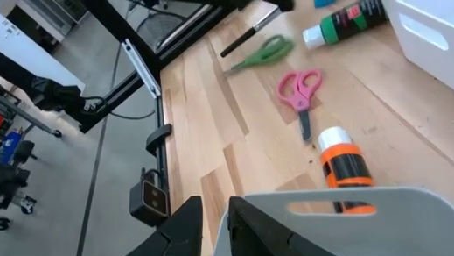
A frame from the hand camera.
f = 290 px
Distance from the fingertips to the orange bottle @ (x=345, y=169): 17 centimeters.
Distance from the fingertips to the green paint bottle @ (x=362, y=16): 34 centimeters.
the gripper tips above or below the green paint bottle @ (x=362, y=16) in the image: Below.
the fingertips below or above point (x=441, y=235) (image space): Above.
